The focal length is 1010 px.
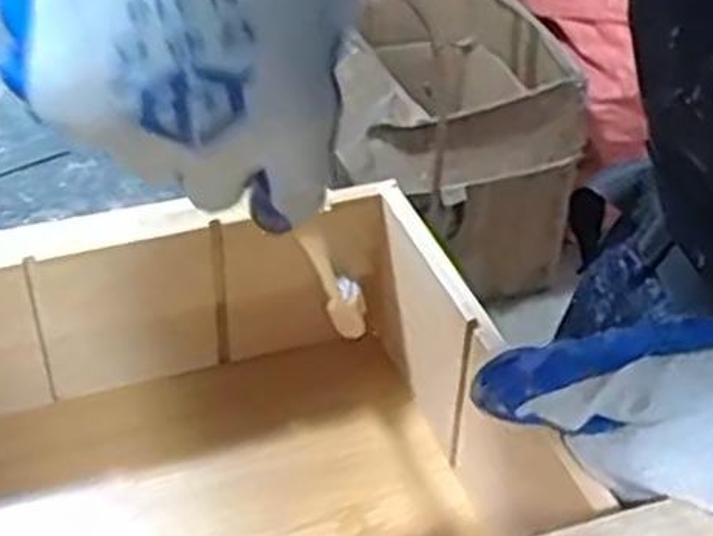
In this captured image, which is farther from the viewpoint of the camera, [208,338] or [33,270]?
[208,338]

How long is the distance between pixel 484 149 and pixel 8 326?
1.24m

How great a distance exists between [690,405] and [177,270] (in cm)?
21.9

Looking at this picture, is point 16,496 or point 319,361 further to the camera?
point 319,361

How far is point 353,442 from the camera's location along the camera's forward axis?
0.42 m

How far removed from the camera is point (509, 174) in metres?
1.62

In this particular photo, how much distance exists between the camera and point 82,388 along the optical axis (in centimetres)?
43.0

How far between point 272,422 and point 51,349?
3.84 inches

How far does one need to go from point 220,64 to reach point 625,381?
0.469 feet

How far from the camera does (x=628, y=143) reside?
5.660 feet

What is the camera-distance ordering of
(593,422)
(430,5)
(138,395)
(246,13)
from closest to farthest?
(246,13) < (593,422) < (138,395) < (430,5)

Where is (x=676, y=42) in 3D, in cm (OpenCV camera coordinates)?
(7.6, -5.3, 24.3)

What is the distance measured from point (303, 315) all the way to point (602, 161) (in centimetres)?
135.9

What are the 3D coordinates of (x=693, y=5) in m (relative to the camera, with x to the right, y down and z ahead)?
(0.076, -0.059, 0.232)

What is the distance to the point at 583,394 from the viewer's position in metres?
0.30

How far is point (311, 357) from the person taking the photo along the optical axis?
45.9 centimetres

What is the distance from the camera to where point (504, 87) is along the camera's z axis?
1976 mm

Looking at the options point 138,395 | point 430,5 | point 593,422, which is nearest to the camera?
point 593,422

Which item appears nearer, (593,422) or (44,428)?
(593,422)

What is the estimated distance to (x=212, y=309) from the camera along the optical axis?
1.426 feet

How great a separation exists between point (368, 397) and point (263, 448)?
0.05 meters

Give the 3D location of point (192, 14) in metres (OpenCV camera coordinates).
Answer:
(-0.041, -0.064, 0.251)

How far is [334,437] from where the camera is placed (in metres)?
0.42
